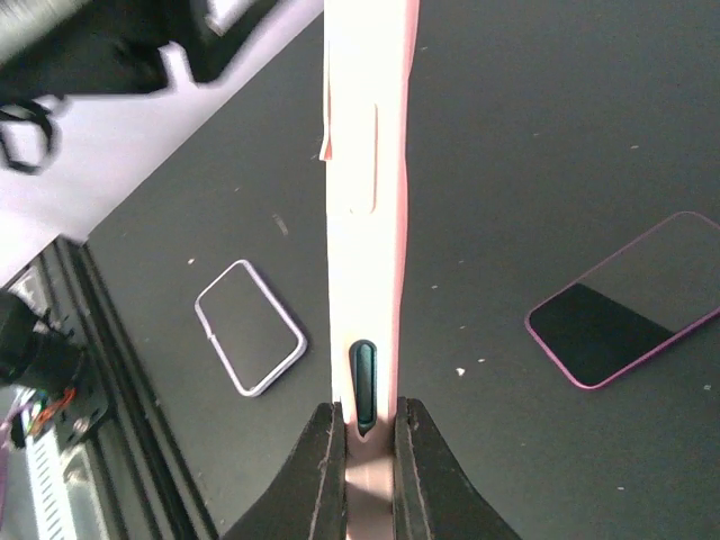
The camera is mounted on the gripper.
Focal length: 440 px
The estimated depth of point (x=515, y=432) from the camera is 302 millimetres.
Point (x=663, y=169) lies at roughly 351 millimetres from the camera.
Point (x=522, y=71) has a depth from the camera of 473 millimetres.
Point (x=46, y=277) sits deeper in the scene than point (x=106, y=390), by 194 millimetres.
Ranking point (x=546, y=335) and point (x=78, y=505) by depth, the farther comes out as point (x=78, y=505).
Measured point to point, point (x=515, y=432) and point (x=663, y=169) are 243 millimetres apart.
